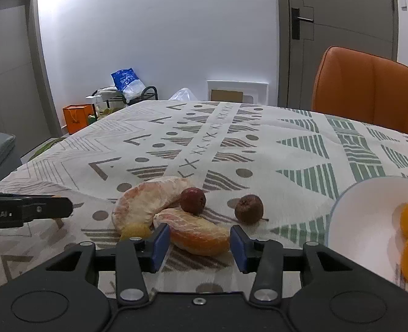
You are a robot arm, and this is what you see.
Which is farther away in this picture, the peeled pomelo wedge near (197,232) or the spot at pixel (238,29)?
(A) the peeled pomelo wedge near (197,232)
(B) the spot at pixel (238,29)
(B)
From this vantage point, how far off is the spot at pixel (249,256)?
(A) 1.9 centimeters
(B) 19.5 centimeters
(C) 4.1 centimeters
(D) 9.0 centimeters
(D)
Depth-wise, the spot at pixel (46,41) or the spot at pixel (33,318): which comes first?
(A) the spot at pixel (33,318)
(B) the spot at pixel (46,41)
(A)
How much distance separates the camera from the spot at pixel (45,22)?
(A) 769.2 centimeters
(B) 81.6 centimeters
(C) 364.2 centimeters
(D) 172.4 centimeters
(D)
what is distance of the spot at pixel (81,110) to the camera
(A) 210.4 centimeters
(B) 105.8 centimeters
(A)
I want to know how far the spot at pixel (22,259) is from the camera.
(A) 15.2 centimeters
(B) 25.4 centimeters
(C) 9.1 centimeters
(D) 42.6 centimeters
(A)
